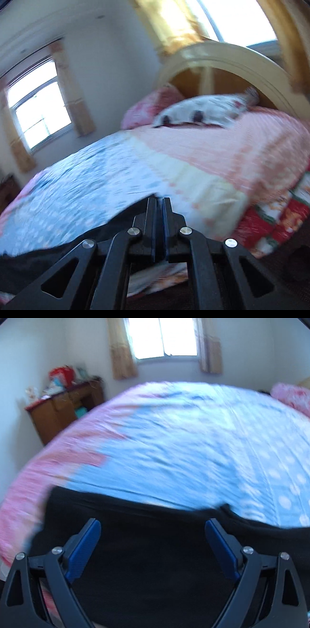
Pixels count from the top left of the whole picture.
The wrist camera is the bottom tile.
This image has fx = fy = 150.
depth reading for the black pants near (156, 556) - 14 centimetres
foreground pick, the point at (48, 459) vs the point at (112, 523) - the point at (112, 523)
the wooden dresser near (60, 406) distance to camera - 133 centimetres
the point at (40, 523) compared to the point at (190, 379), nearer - the point at (40, 523)
